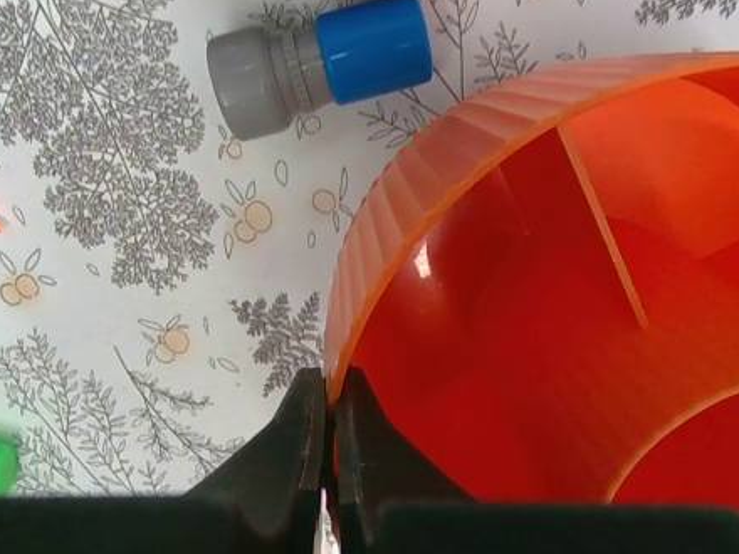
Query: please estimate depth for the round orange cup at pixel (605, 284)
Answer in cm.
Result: approximately 17.5 cm
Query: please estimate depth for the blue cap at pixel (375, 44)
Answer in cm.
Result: approximately 18.9 cm
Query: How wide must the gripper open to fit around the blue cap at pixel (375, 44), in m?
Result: approximately 0.031 m
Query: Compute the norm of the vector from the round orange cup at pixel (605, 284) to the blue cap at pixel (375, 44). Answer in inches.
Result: approximately 3.7 in
